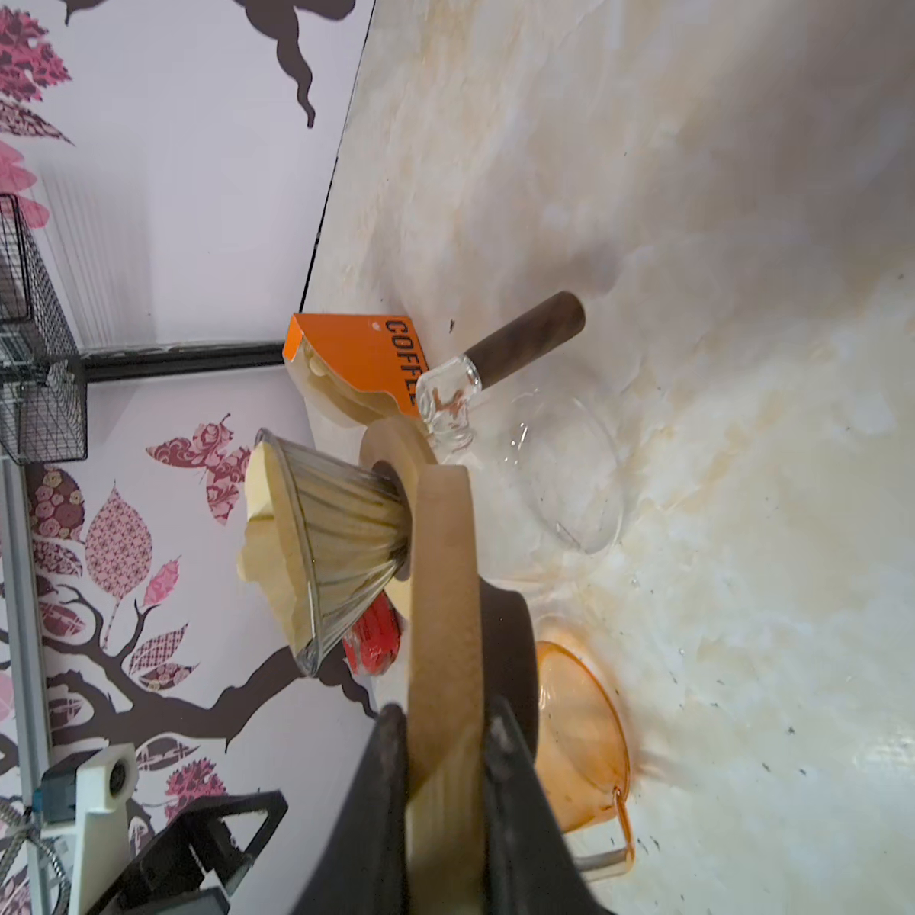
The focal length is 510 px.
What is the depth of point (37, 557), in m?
0.75
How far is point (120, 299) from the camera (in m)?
0.78
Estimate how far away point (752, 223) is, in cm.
20.6
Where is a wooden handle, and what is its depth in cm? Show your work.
Position in the image: (553, 322)
Edges: (477, 369), (581, 305)
Apparent size = √((581 − 477)² + (369 − 305)²) = 122 px
Real size ≈ 6.1 cm
Distance = focal length × real size ÷ apparent size = 510 × 6.1 ÷ 122 = 25.5 cm
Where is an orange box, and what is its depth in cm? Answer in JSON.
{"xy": [355, 357], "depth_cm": 44.1}
